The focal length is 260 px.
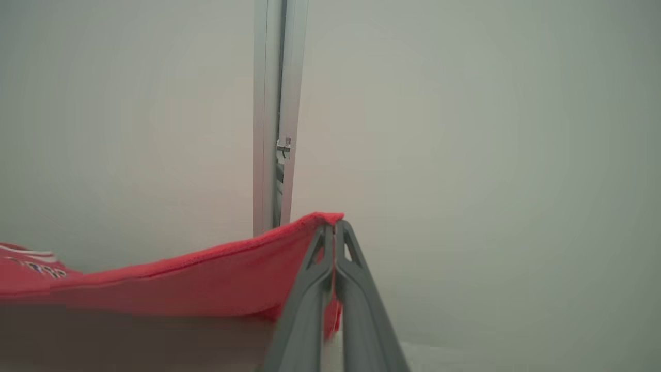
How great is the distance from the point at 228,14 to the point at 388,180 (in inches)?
13.48

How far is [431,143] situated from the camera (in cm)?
39.0

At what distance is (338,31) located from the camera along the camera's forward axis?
35.5 centimetres

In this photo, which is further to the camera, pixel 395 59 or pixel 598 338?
pixel 598 338

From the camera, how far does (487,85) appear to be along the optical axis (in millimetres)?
350

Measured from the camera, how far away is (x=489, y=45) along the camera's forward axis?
33.3 cm

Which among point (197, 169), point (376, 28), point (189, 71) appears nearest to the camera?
point (376, 28)

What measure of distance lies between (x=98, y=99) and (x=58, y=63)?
0.302ft

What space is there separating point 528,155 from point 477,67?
15.0 centimetres

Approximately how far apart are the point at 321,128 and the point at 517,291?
458 mm

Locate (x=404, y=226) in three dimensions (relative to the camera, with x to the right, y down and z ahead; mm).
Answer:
(130, 35, 448)

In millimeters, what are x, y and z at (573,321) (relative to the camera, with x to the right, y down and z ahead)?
(467, 220, 466)

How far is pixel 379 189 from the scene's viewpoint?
1.412 ft

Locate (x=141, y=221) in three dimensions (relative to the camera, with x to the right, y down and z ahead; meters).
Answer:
(-0.386, 0.031, 0.515)

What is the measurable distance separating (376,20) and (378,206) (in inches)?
10.77

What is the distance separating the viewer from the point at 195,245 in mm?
522

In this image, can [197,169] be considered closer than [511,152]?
No

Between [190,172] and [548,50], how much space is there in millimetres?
579

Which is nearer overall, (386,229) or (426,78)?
(426,78)

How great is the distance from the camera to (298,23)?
360mm

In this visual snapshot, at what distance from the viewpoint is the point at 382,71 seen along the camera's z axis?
1.197ft

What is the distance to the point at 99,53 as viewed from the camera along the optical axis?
40.0cm

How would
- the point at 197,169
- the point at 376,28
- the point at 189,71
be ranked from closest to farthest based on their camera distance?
1. the point at 376,28
2. the point at 189,71
3. the point at 197,169
